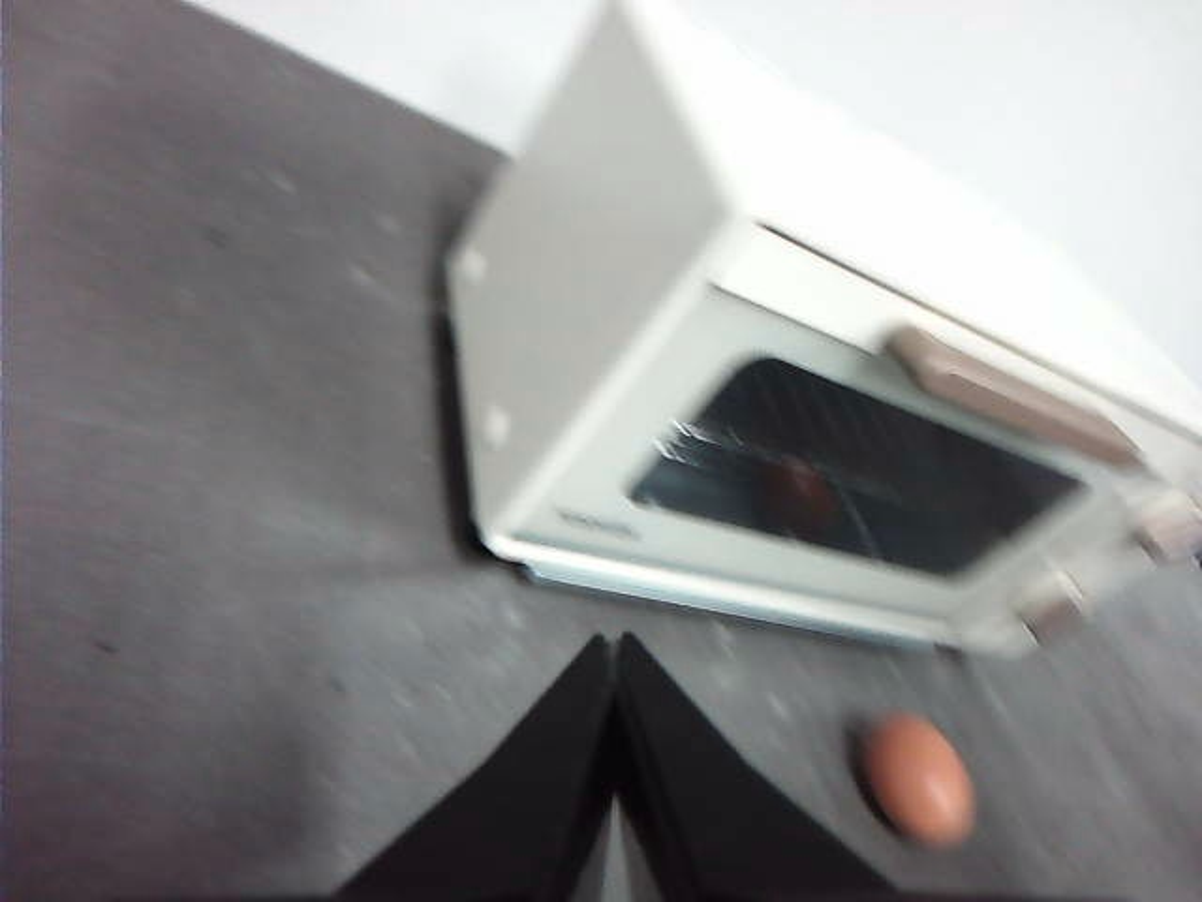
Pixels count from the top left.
- breadth of the egg @ (915, 775) (centimetres): 4
- distant one of the handle @ (949, 374), the egg @ (915, 775): egg
